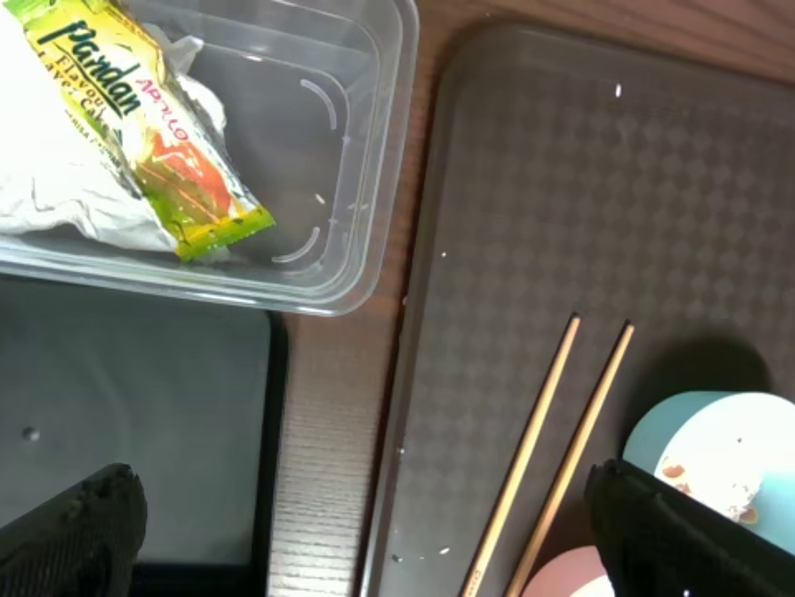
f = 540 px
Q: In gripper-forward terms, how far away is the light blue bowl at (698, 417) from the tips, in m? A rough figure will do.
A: 0.18 metres in the pointing direction.
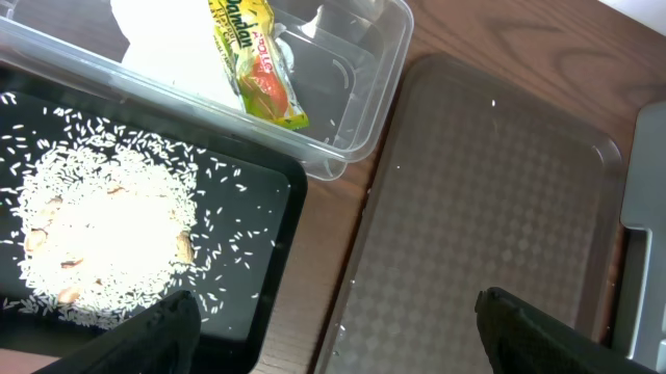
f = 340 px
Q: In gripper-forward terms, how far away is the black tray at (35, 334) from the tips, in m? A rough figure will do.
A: 0.11 metres in the pointing direction.
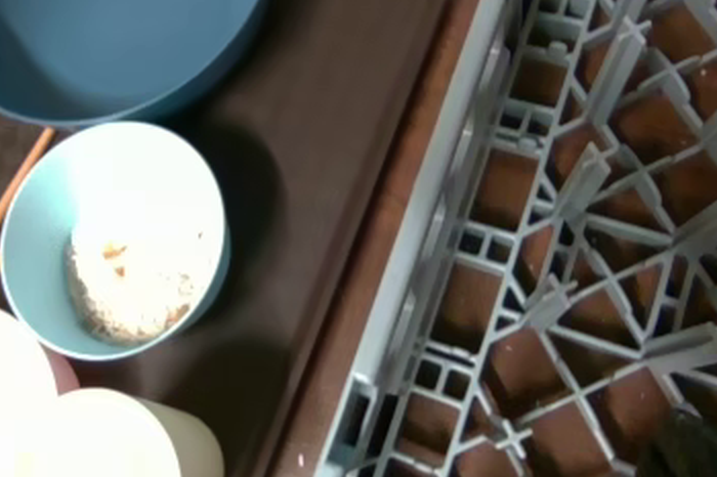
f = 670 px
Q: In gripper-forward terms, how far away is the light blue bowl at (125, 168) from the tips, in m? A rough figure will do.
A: 0.26 metres in the pointing direction.
